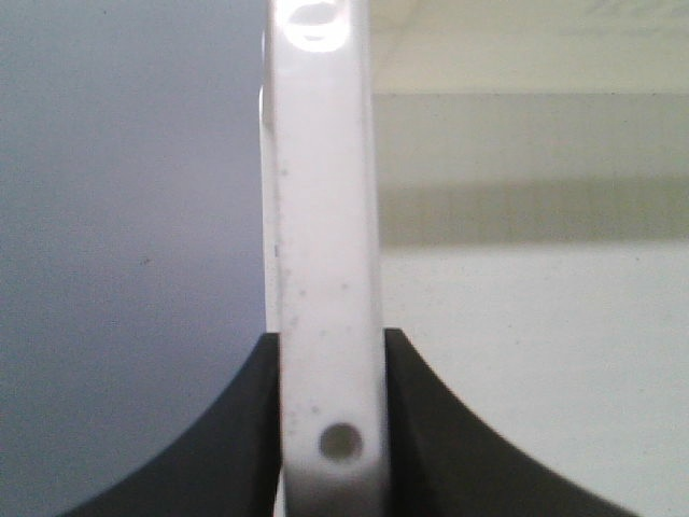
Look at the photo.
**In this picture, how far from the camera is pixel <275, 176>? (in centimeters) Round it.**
9

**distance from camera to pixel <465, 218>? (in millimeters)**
304

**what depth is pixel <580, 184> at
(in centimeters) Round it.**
32

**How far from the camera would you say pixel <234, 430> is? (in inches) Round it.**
3

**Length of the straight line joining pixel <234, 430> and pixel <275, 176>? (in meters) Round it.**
0.04

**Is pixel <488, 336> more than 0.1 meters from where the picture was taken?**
Yes

